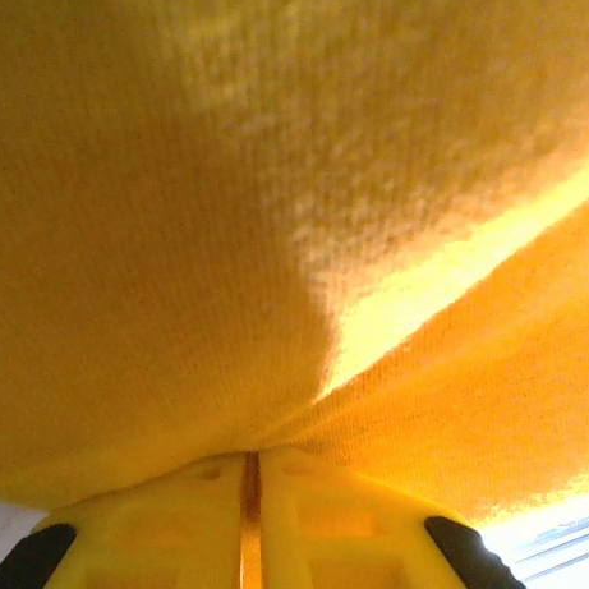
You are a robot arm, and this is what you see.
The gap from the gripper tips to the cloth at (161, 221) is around 5.8 centimeters.
